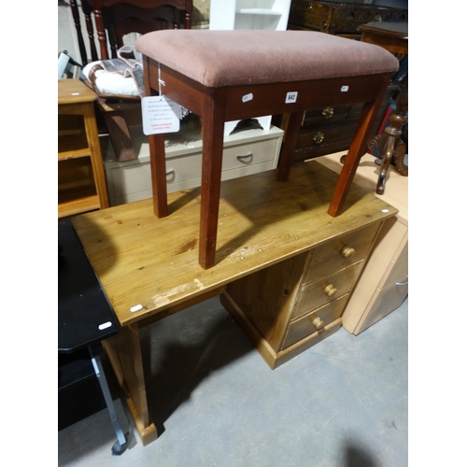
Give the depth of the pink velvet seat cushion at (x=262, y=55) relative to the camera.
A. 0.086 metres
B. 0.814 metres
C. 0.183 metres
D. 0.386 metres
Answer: B.
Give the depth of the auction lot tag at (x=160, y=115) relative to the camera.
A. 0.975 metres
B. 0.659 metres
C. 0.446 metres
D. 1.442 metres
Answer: A.
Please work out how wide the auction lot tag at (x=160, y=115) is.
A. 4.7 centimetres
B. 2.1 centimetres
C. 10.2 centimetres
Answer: C.
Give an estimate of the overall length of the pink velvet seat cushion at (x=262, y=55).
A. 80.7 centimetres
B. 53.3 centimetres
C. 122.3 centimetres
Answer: B.
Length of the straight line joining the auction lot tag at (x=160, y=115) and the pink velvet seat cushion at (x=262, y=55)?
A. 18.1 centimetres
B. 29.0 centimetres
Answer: B.
